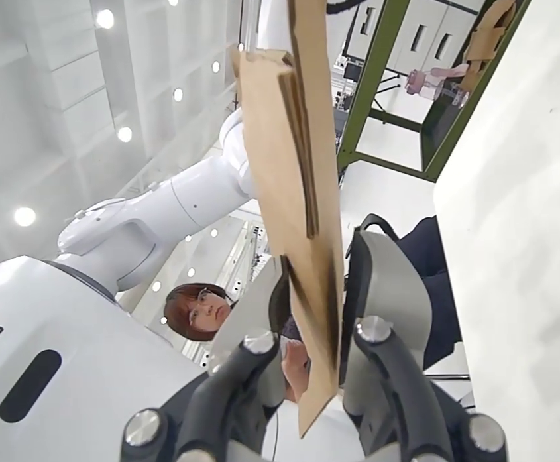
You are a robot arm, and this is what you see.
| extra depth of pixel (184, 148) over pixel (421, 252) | 5.59 metres |
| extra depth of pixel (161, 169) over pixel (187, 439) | 5.91 metres |
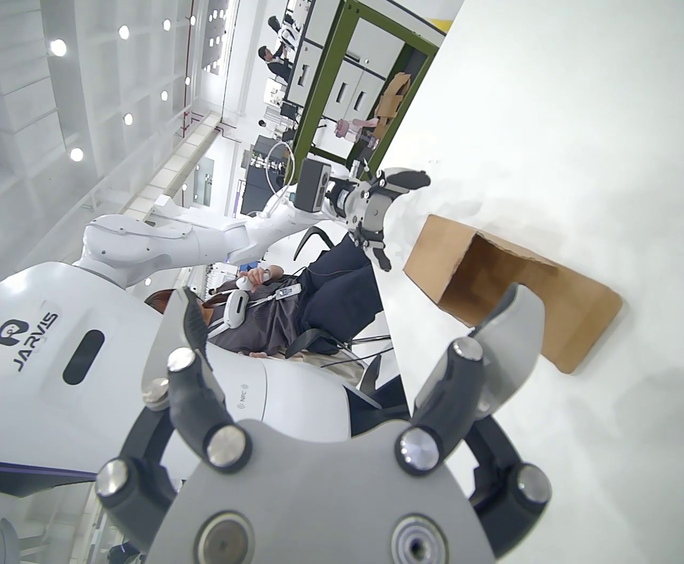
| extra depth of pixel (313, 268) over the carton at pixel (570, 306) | 0.81 metres |
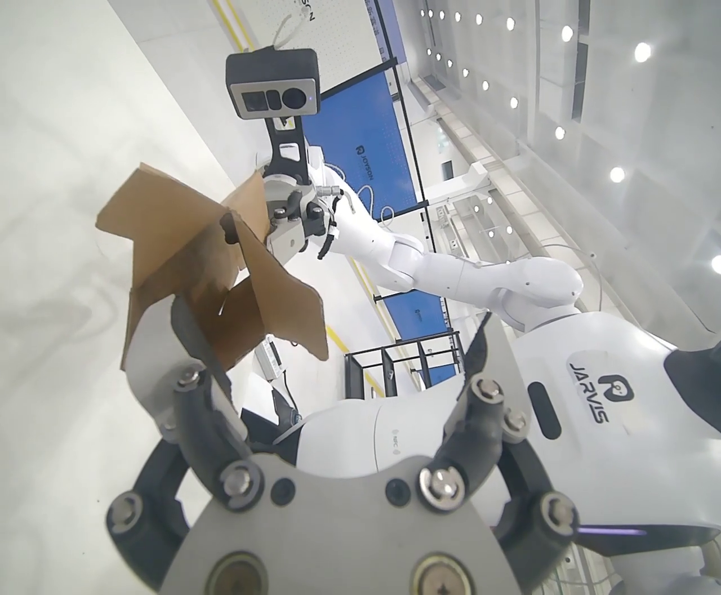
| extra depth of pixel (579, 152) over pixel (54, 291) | 3.33 metres |
